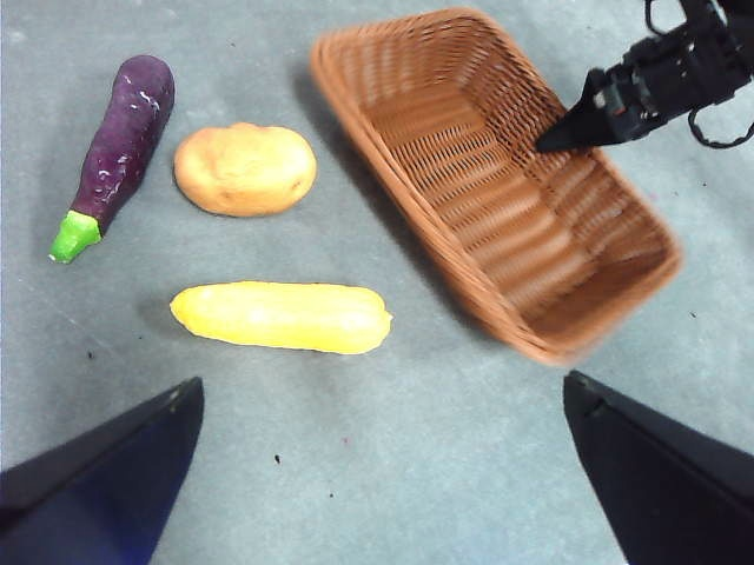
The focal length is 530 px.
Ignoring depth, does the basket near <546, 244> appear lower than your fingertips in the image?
No.

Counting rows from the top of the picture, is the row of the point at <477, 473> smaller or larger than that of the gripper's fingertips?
The row number is larger for the point at <477, 473>.

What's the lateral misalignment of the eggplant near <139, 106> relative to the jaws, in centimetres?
16.6 cm left.

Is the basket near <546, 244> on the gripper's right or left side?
Right for the basket near <546, 244>.

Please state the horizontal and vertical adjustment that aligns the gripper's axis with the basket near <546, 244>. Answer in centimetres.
You'd move 13.6 cm right and 5.7 cm down.

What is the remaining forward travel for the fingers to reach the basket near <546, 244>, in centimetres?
Something like 32.4 cm.

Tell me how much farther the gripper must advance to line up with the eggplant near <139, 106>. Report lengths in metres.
Something like 0.267 m.

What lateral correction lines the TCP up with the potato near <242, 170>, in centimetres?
9.3 cm left, roughly.

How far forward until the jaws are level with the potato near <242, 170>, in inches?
Still 9.2 in.

